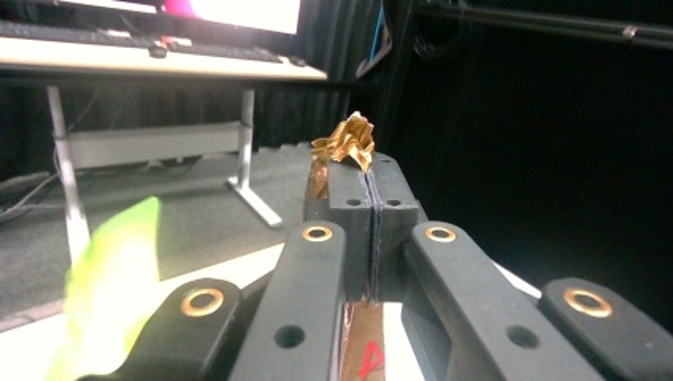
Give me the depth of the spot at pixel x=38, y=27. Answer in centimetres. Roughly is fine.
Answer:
approx. 106 centimetres
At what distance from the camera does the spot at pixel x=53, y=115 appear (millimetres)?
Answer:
approx. 1206 millimetres
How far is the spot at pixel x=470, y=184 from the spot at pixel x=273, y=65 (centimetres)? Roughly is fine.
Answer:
approx. 87 centimetres
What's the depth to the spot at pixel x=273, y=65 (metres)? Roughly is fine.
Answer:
approx. 1.36 metres
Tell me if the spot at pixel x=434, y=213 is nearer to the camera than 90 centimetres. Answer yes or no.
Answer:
no
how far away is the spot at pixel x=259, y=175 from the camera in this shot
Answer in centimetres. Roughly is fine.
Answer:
approx. 213 centimetres
